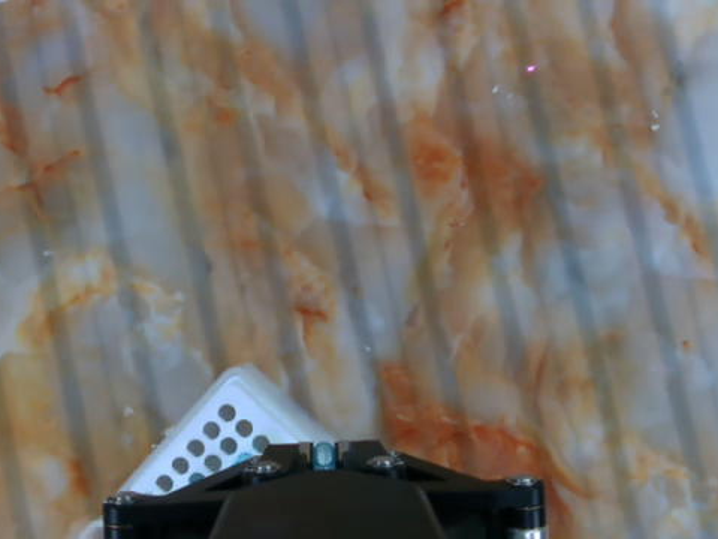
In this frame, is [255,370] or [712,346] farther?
[712,346]

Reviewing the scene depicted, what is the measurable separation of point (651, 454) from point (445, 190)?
180 millimetres

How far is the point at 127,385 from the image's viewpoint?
35.7 centimetres

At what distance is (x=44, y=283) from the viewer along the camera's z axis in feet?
1.17

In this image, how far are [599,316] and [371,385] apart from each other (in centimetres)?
12.9

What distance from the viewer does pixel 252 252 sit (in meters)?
0.36

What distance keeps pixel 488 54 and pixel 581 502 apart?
0.25m

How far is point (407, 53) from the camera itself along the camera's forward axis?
37.3cm

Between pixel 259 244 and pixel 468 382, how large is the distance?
5.34 inches

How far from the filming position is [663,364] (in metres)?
0.37

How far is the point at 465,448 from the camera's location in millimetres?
365

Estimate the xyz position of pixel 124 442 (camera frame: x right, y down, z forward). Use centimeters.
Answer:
(-12.5, 9.2, 35.6)

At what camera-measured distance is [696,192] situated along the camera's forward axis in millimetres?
379

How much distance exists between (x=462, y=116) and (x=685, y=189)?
128 mm

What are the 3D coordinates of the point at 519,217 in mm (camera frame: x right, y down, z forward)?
(87, -28, 373)

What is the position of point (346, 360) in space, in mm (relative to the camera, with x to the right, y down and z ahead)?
(-7, 49, 364)

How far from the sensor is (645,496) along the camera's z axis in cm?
36.9

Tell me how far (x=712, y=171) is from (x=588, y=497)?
189 mm

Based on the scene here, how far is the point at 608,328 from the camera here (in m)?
0.37
